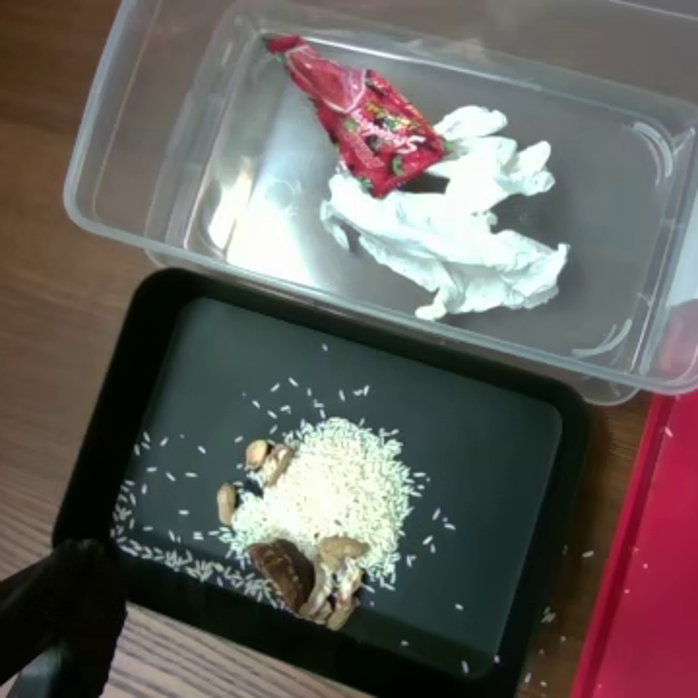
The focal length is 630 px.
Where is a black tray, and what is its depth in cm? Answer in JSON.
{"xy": [218, 342], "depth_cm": 39.3}
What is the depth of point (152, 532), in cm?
38.5
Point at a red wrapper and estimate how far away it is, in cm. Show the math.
Pixel: (390, 146)
Opposite edges: (322, 125), (381, 77)
Apparent size = √((381 − 322)² + (125 − 77)²) = 76 px
Real size ≈ 4.6 cm
Depth = focal length × real size ÷ apparent size = 630 × 4.6 ÷ 76 = 38.1 cm
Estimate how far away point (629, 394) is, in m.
0.36
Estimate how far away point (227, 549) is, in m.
0.38
